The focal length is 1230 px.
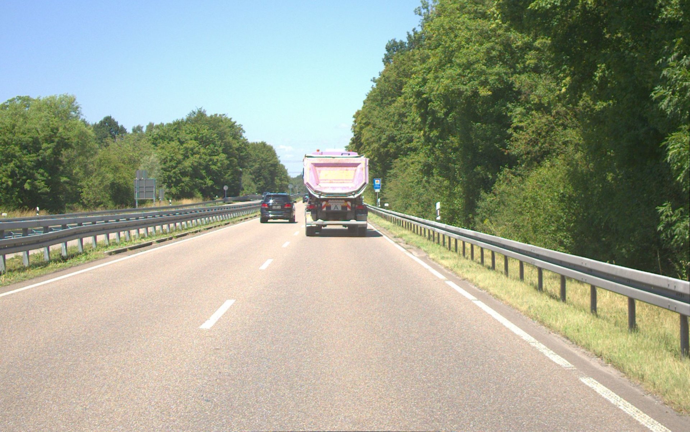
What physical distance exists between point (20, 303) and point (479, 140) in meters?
34.4

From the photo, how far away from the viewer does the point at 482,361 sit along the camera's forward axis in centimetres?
1174

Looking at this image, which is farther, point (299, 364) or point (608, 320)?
point (608, 320)

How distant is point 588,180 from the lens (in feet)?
92.8

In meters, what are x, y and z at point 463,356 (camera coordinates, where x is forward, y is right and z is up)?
(12.12, 1.19, -1.42)

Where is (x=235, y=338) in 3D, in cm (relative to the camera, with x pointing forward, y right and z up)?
(1351, -117, -138)

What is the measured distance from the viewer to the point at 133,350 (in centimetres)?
1244

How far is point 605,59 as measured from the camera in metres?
23.5

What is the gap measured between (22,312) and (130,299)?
2315 mm

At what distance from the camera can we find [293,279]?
22832mm

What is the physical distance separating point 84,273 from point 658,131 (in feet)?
38.2

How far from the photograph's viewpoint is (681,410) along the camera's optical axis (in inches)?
353

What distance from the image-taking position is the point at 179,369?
11.0 m

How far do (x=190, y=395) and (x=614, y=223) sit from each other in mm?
19517

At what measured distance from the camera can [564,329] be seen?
14.3 m

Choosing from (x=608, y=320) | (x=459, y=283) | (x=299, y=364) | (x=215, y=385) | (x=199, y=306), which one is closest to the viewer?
(x=215, y=385)

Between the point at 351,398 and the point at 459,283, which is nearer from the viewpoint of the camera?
the point at 351,398

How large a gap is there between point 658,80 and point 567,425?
14.8m

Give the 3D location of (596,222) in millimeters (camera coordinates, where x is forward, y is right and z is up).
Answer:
(29611, 6091, -266)

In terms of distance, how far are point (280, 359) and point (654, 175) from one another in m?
14.0

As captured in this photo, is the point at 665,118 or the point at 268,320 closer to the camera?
the point at 268,320

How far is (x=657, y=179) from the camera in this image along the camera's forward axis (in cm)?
2359

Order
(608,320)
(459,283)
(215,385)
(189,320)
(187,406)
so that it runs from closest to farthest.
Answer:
(187,406)
(215,385)
(608,320)
(189,320)
(459,283)
